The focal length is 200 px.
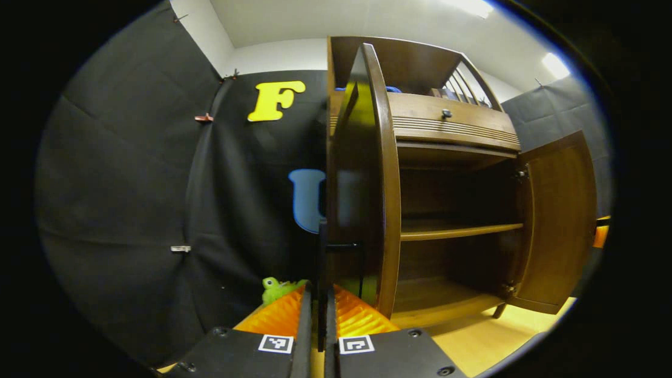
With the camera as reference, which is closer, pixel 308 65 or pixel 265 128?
pixel 265 128

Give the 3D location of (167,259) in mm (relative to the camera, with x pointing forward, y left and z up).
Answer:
(483, 641, -306)

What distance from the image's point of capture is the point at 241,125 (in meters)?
0.882

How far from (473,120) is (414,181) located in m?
0.361

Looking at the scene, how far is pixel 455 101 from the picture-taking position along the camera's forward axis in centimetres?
43.1

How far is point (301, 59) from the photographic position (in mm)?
1093

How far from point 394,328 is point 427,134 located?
0.445 metres

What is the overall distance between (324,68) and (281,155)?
31.01 inches

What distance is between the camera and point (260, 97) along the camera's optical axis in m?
0.936

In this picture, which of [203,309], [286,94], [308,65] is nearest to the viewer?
[203,309]

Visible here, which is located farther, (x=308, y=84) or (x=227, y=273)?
(x=308, y=84)

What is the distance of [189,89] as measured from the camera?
26.12 inches

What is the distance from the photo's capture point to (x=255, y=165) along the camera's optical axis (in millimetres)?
850

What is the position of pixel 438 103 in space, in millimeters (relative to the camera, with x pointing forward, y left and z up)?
(429, -285, 263)

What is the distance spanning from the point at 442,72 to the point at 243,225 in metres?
1.304

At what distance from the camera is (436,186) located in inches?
27.76

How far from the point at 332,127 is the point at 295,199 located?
50.1 centimetres

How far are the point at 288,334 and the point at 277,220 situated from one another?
0.796 m

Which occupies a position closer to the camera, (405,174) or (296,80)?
(405,174)

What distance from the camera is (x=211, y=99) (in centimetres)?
87.2

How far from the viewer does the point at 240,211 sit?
795 millimetres

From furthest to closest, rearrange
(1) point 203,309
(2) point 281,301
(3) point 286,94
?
(3) point 286,94, (1) point 203,309, (2) point 281,301

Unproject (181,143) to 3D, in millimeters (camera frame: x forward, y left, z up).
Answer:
(654, 697, 249)
